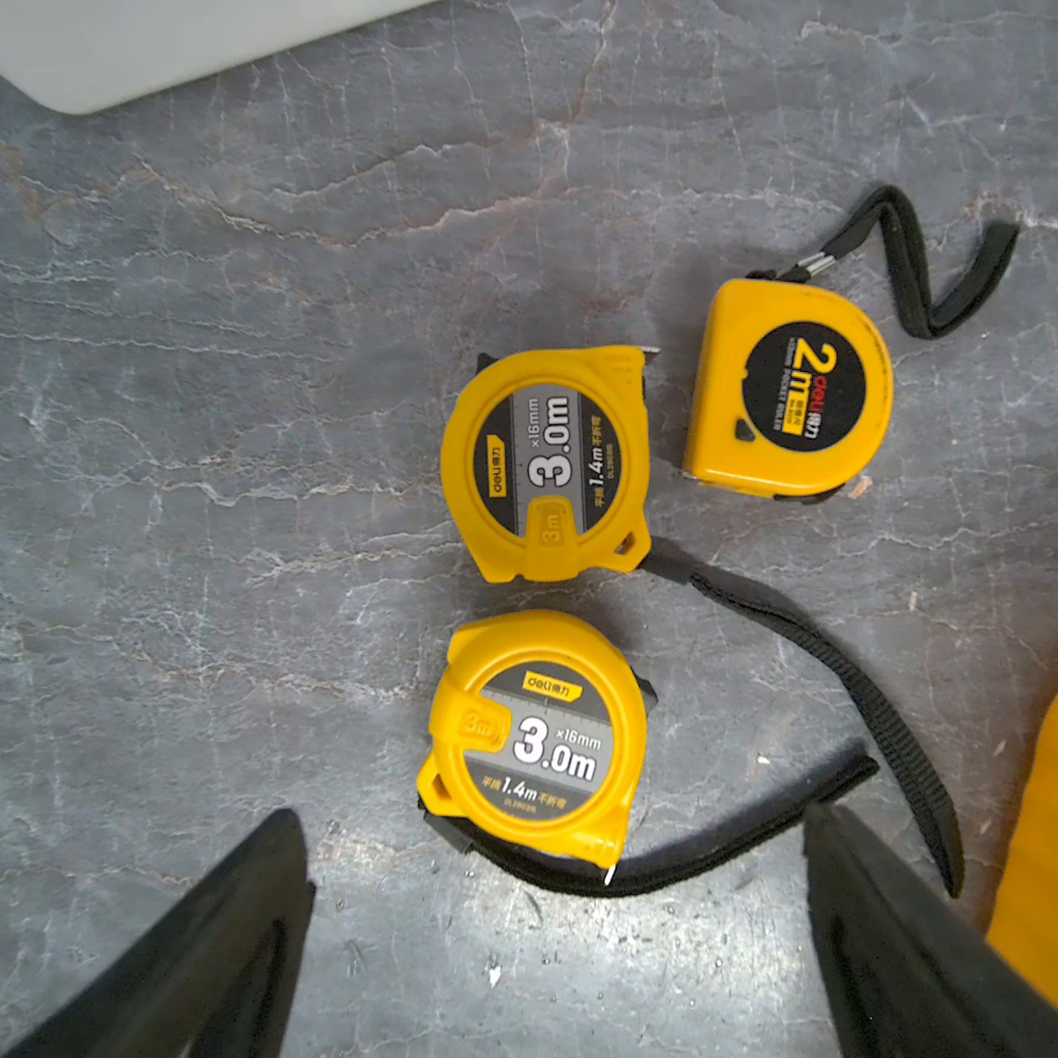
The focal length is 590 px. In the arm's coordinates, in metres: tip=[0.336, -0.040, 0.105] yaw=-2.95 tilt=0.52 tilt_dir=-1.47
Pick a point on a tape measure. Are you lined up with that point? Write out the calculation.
Tape measure: pixel (537, 721)
Where the gripper would land: (537, 727)
Error right in the picture ~ 0.000 m
Error up in the picture ~ 0.001 m
Picture right, in the arm's axes = (cos(yaw), sin(yaw)) = (cos(-2.95), sin(-2.95)) = (-0.982, -0.190)
Picture up, in the arm's axes = (-sin(yaw), cos(yaw)) = (0.190, -0.982)
Move = error right * picture right + error up * picture up = 0.000 * (-0.982, -0.190) + 0.001 * (0.190, -0.982) = (0.000, -0.001) m
Goal = tip + move = (0.336, -0.040) + (0.000, -0.001) = (0.336, -0.041) m
Distance to move = sqrt(0.000**2 + (-0.001)**2) = 0.001 m
Lined up (within 0.02 m)? 0.001 < 0.02, so yes
